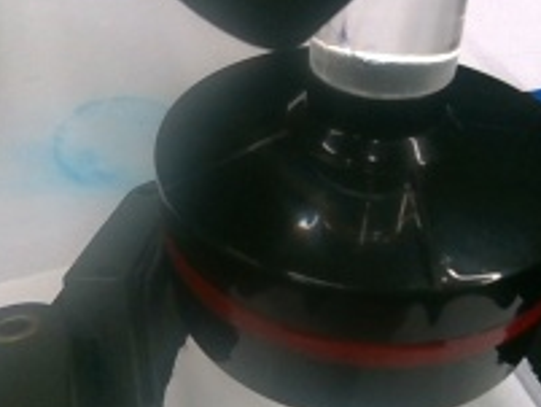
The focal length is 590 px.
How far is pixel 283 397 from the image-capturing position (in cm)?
7.8

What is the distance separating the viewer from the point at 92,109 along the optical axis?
20.4cm

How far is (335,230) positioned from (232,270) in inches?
0.51

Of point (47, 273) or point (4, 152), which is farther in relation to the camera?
point (4, 152)

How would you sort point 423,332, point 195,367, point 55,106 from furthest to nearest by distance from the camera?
point 55,106
point 195,367
point 423,332

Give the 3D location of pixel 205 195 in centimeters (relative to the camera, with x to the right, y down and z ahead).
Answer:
(-0.8, -0.1, 7.4)

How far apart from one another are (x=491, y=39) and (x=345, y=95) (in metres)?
0.242

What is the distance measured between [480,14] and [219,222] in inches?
10.67

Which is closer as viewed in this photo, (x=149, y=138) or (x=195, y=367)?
(x=195, y=367)

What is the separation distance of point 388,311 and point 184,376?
9.3 centimetres

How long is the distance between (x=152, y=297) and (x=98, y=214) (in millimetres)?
102

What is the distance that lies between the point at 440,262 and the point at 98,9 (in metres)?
0.216

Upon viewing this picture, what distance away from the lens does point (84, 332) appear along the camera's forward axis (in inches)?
2.81

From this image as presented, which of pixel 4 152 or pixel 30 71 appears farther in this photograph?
pixel 30 71

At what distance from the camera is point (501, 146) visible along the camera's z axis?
0.080 m

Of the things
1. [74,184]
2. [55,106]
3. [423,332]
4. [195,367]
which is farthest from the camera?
[55,106]

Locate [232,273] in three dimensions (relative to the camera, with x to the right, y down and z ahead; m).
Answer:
(-0.004, 0.008, 0.070)

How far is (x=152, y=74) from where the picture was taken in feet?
0.725

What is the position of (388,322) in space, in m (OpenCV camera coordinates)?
(0.014, 0.013, 0.066)

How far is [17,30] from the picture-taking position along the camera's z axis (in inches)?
8.85

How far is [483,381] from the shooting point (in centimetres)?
7.7

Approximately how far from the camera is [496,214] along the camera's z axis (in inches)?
2.80

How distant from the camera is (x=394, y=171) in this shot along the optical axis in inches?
2.91
